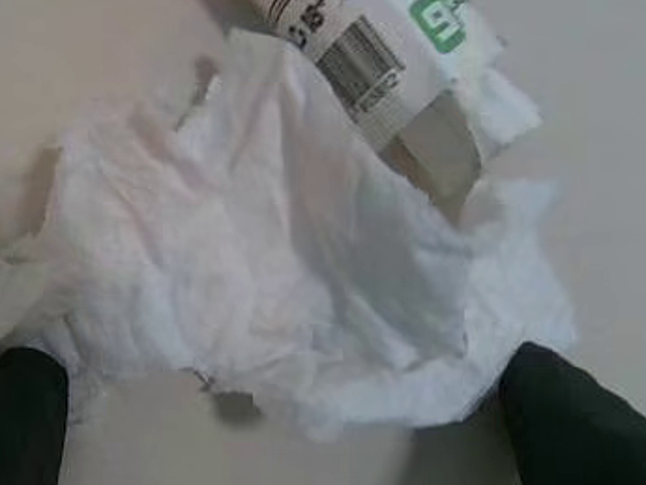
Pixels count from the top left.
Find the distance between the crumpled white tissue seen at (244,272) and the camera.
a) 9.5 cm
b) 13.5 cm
a
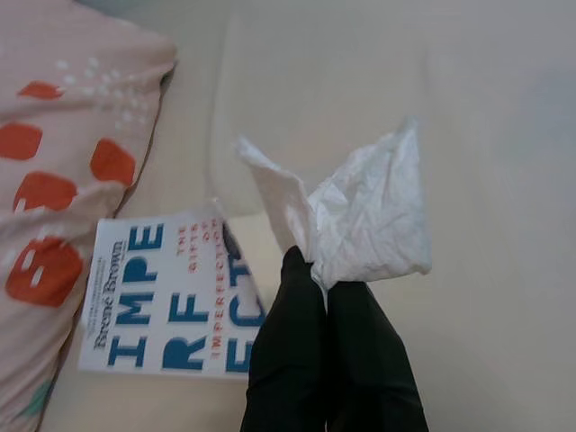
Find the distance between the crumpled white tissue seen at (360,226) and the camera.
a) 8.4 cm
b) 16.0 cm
a
